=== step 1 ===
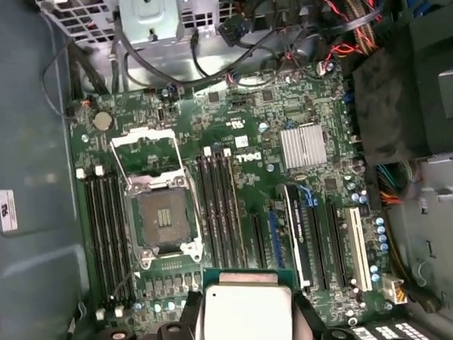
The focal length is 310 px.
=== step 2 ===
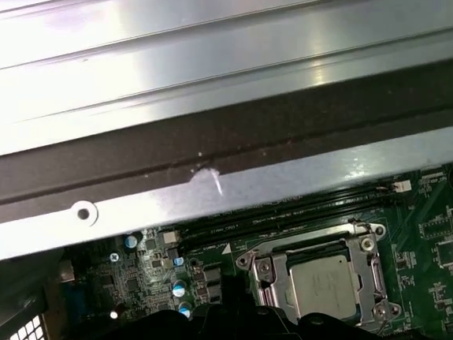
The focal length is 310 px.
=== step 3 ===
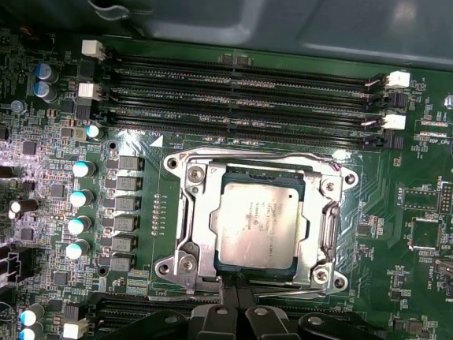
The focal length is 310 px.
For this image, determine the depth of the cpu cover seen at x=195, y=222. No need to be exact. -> approximately 16 centimetres
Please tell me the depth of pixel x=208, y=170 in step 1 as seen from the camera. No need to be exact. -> approximately 33 centimetres
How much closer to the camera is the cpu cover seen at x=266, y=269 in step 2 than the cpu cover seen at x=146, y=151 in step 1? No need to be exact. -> 14 centimetres
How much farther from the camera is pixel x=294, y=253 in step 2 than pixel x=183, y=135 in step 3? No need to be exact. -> 4 centimetres
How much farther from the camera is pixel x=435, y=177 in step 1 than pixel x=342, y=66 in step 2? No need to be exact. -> 4 centimetres
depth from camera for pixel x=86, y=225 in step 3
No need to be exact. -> approximately 16 centimetres
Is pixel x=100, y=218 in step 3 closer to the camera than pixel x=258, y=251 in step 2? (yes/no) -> yes
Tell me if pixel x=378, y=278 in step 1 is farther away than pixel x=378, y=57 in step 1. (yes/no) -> yes
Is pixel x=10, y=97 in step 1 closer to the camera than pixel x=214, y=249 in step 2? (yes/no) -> no
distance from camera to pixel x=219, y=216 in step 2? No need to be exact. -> approximately 21 centimetres
